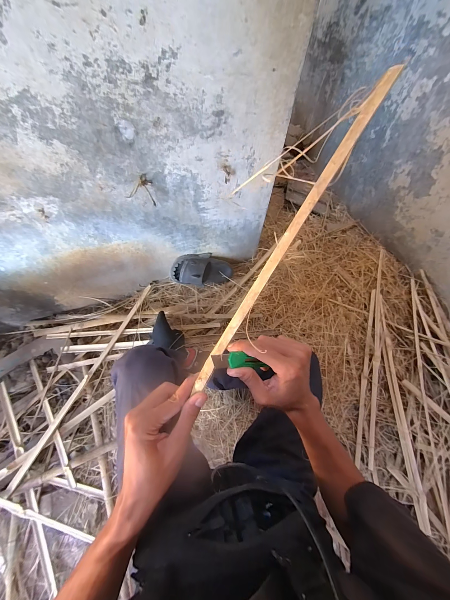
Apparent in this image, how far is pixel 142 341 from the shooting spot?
95.3 cm

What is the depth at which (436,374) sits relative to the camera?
906 millimetres

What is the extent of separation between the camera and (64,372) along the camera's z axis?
91.0cm

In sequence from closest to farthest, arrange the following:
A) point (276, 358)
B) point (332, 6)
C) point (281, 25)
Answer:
point (276, 358)
point (281, 25)
point (332, 6)

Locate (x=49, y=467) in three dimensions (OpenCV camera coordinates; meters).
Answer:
(-0.584, 0.558, 0.784)

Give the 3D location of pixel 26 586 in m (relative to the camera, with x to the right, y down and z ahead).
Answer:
(-0.554, 0.799, 0.658)

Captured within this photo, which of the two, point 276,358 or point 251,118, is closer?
point 276,358

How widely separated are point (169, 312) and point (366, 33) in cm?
153.7

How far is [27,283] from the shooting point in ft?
2.787

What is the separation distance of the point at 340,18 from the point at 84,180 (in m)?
1.522

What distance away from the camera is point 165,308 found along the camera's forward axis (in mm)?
1048

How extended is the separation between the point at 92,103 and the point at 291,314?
895mm

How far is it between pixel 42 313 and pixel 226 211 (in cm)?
88.4

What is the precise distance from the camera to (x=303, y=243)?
4.048ft

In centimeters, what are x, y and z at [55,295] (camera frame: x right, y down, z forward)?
(-68.3, -1.7, 94.7)

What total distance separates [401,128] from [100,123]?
1.209m

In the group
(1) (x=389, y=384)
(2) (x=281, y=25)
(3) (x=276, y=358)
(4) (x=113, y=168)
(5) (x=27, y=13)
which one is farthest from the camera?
(1) (x=389, y=384)

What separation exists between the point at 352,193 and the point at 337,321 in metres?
0.800

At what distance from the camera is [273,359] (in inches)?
11.81

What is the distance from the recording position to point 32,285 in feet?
2.838

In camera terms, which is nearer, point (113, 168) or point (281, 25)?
point (281, 25)

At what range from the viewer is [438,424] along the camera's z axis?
0.837 meters

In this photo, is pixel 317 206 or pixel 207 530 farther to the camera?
pixel 317 206
